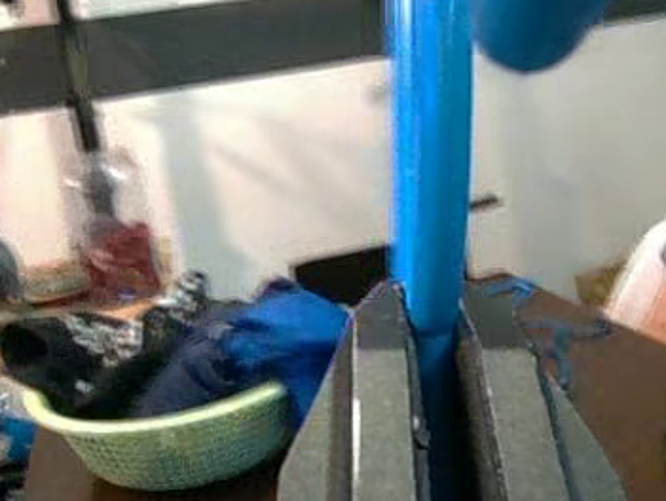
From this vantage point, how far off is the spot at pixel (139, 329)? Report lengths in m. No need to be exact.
roughly 0.75 meters
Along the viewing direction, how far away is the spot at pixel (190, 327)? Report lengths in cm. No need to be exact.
roughly 76 centimeters
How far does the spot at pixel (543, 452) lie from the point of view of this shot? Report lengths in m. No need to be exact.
roughly 0.07 meters
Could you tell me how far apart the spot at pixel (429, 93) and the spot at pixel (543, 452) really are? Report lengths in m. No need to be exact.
roughly 0.04 meters
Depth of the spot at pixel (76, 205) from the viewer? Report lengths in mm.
roughly 1178 millimeters
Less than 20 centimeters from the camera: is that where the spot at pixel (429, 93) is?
yes
